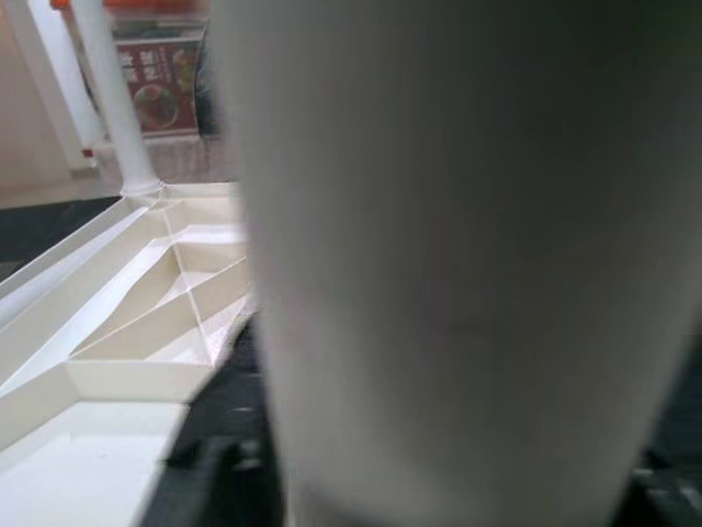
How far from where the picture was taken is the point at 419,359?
0.179ft

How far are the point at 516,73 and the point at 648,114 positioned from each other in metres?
0.01

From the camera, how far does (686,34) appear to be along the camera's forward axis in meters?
0.04

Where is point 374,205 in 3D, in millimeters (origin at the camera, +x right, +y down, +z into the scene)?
(3, -6, 49)

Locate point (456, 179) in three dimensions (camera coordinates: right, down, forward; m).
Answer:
(0.011, -0.008, 0.046)

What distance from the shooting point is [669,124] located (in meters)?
0.04

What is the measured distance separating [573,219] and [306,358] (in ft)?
0.12

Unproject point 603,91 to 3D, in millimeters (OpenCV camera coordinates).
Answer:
(24, -16, 41)

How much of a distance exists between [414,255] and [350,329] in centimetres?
1.3

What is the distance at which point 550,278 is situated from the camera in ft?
0.16

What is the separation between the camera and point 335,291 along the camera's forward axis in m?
0.05

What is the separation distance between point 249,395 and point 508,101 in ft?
0.18

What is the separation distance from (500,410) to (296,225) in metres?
0.04

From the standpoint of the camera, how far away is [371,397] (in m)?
0.06

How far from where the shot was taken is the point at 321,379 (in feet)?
0.20

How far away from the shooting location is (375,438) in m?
0.06

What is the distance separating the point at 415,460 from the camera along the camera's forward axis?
62 mm
